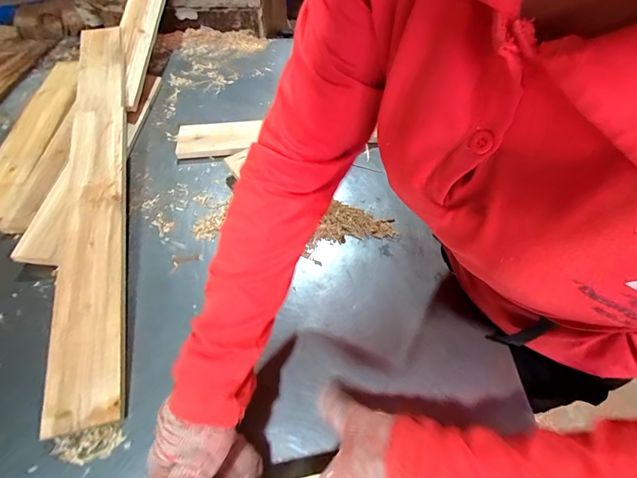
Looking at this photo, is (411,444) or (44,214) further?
(44,214)

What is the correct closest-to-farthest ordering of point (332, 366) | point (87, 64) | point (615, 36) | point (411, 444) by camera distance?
1. point (615, 36)
2. point (411, 444)
3. point (332, 366)
4. point (87, 64)

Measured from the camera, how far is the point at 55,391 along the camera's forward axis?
14.41 inches

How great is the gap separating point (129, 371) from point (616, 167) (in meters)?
0.467

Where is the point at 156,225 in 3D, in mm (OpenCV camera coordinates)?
(-259, -22, 524)

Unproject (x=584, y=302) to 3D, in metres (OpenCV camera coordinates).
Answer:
(0.131, 0.031, 0.161)

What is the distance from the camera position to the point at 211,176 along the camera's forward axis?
0.597 meters

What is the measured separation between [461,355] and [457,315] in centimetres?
5.5

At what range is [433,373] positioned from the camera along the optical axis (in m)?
0.400

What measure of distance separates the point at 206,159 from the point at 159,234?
18.0 cm

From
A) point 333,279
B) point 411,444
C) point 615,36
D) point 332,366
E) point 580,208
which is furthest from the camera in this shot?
point 333,279

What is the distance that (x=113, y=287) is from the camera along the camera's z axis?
426 millimetres

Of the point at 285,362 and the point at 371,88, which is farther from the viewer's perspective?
the point at 285,362

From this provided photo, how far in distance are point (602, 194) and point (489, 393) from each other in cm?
32.8

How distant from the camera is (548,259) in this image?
162mm

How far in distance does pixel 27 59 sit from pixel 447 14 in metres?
1.083

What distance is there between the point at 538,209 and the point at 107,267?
484mm

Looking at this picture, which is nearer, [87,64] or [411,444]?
[411,444]

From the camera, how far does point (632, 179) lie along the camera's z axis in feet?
0.428

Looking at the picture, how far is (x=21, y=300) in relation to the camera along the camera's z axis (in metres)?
0.451

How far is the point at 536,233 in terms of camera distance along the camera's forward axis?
0.536 ft

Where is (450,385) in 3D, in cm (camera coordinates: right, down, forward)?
(15.8, 17.5, 39.1)

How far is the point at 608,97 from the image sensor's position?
0.386 ft
